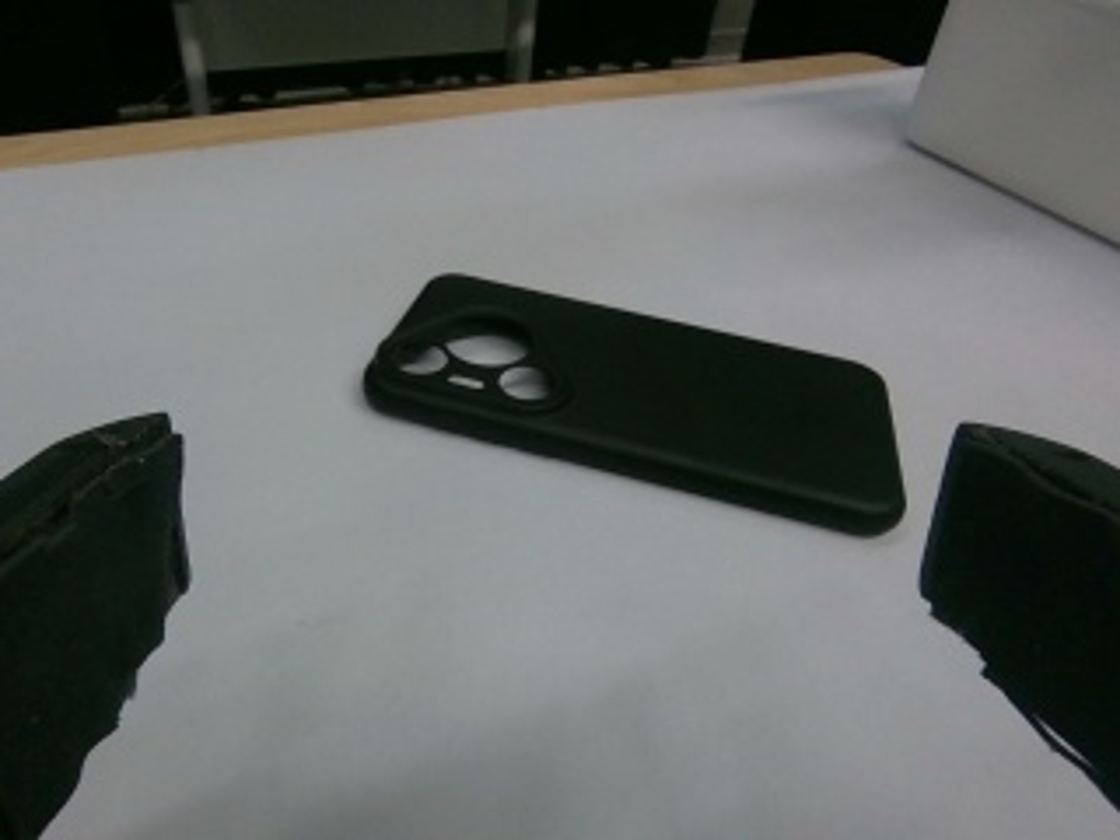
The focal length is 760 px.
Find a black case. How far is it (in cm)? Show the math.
Position in the image: (642, 393)
Edges: (393, 330), (898, 460)
Apparent span = √((898 - 393)² + (460 - 330)²) = 521 px
Real span ≈ 16.0 cm
Depth = focal length · real span / apparent span = 760 · 16.0 / 521 = 23.3 cm
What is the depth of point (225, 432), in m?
0.23
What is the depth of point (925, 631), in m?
0.19
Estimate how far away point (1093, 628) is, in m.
0.07
